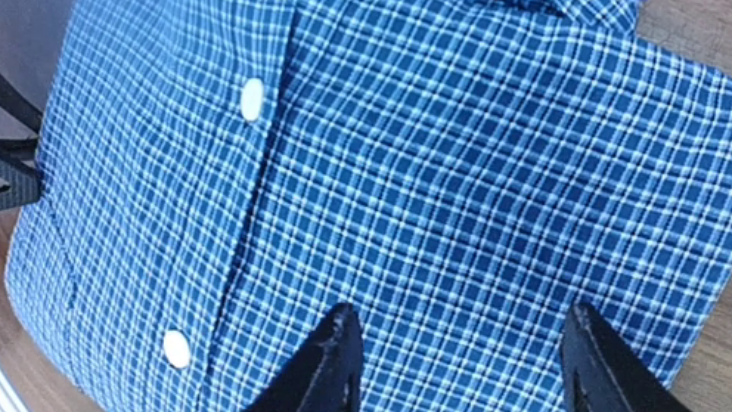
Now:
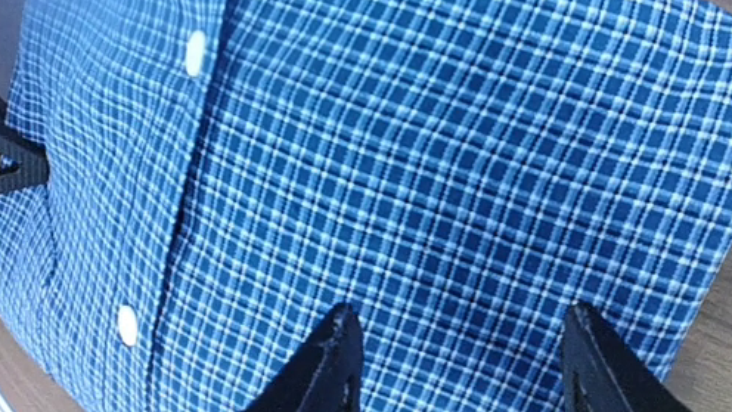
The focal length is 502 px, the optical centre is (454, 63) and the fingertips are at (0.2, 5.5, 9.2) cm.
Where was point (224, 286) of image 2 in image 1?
[279, 311]
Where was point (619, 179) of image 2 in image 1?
[635, 222]
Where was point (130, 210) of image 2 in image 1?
[179, 241]
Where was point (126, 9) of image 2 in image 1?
[181, 50]
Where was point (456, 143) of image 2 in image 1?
[496, 189]
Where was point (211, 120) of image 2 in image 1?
[269, 162]
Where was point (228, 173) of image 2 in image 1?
[284, 210]
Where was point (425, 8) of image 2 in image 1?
[472, 70]
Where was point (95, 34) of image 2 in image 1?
[147, 67]
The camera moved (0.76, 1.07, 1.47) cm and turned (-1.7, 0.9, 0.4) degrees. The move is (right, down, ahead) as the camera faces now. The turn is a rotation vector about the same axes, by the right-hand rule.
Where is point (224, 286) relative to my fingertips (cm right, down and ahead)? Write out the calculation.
Match in image 1: (279, 311)
Lens distortion: too large to triangulate
Depth ≈ 11.3 cm
Right of the camera ≈ -6.0 cm
Down from the camera ≈ 5.8 cm
From the fingertips = (right, down, depth) − fingertips = (-6.0, 5.8, 11.3) − (0.2, 5.5, 9.2) = (-6.2, 0.3, 2.1) cm
Between the fingers? no
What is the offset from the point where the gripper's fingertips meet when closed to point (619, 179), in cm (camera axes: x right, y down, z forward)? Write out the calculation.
Match in image 1: (635, 222)
Lens distortion: too large to triangulate
Depth ≈ 10.2 cm
Right of the camera ≈ 3.5 cm
Down from the camera ≈ 2.5 cm
From the fingertips = (right, down, depth) − fingertips = (3.5, 2.5, 10.2) − (0.2, 5.5, 9.2) = (3.3, -3.0, 1.0) cm
Between the fingers? no
